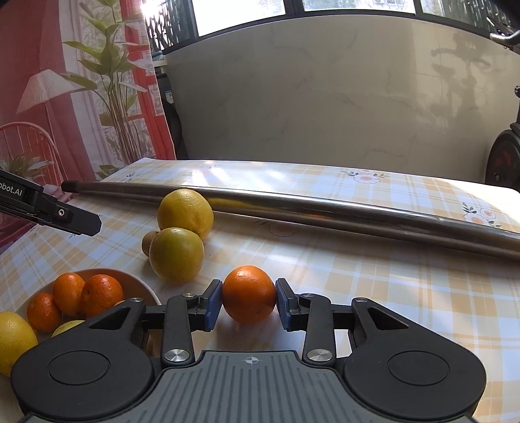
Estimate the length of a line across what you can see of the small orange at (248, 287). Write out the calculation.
True size ≈ 3.3 cm
Edge pixels: (248, 265), (248, 322)
Apparent size = 322 − 265 = 57 px
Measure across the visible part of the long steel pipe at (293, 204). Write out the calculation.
True size ≈ 2.7 cm
Edge pixels: (291, 222), (295, 195)
Apparent size = √((295 − 291)² + (222 − 195)²) = 27 px
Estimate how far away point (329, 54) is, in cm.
96.8
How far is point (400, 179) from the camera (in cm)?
30.3
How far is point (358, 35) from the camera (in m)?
0.833
